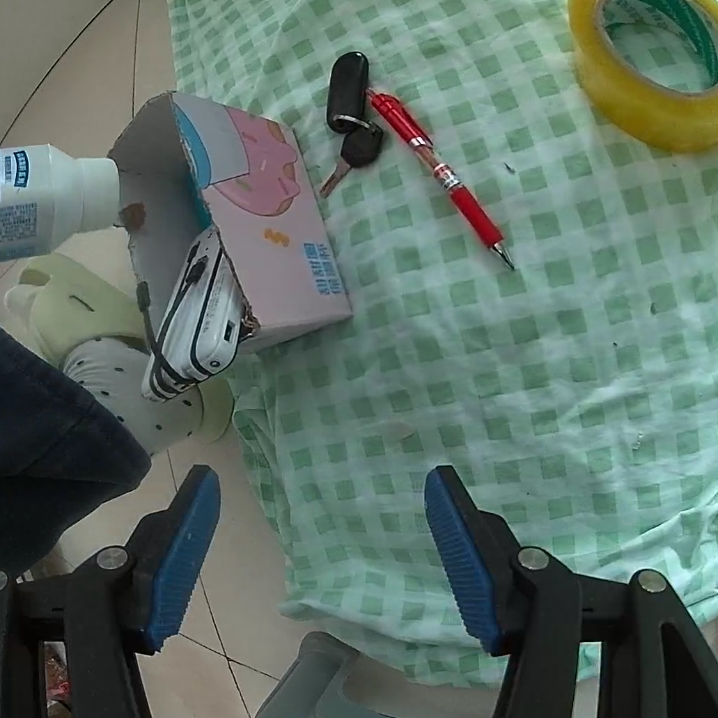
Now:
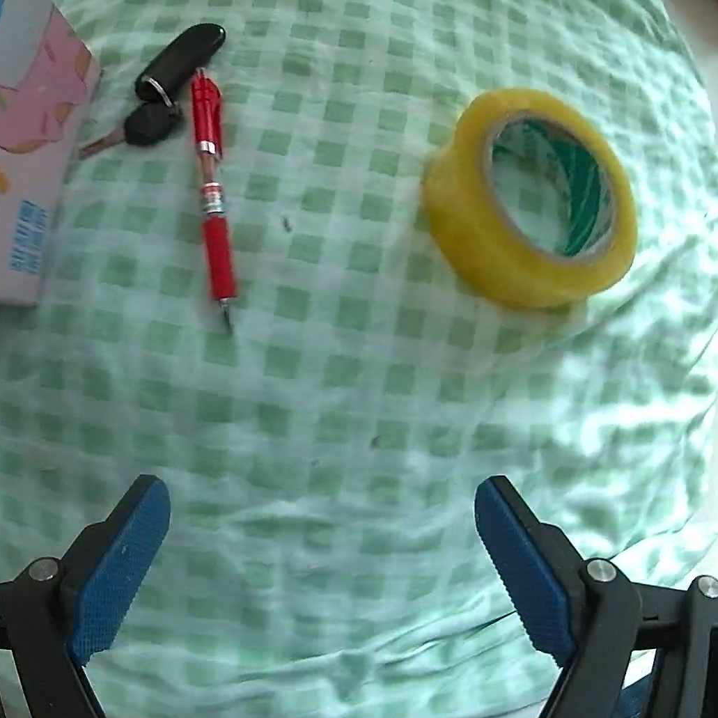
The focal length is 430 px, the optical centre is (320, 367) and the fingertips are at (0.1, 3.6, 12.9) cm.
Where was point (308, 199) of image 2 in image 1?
[513, 142]
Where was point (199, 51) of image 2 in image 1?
[356, 78]
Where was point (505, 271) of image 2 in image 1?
[677, 125]
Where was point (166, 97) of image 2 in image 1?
[362, 122]
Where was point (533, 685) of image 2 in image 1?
out of view
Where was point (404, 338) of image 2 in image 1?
[636, 214]
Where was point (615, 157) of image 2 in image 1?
out of view
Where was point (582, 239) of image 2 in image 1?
[715, 66]
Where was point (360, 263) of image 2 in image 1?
[576, 171]
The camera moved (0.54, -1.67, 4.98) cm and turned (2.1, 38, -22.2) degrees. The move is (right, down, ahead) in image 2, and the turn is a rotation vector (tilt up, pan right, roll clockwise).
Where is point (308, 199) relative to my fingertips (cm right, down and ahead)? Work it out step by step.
In image 1: (513, 142)
Lens distortion: too large to triangulate
Depth by eye ≈ 20.5 cm
Right of the camera ≈ -0.6 cm
Down from the camera ≈ -8.4 cm
From the fingertips = (right, down, depth) - fingertips = (-0.6, -8.4, 20.5) - (0.1, 3.6, 12.9) = (-0.7, -12.0, 7.6) cm
Between the fingers? no
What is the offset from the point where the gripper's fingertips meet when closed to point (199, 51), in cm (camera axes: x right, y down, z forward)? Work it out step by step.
In image 1: (356, 78)
Lens distortion: too large to triangulate
Depth by eye ≈ 18.5 cm
Right of the camera ≈ -6.8 cm
Down from the camera ≈ -17.6 cm
From the fingertips = (right, down, depth) - fingertips = (-6.8, -17.6, 18.5) - (0.1, 3.6, 12.9) = (-6.9, -21.2, 5.6) cm
Between the fingers? no
